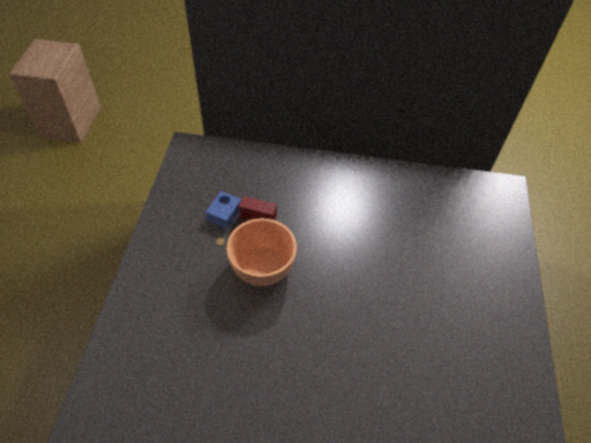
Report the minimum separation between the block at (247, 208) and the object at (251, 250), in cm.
3.8 cm
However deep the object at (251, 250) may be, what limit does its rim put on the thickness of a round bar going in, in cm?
14.0 cm
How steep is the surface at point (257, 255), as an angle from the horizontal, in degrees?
0°
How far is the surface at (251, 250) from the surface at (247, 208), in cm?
10.1 cm
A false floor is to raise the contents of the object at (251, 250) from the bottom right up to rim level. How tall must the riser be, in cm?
7.7 cm
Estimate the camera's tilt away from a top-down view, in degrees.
37°
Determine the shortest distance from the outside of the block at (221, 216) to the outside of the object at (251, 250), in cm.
6.3 cm
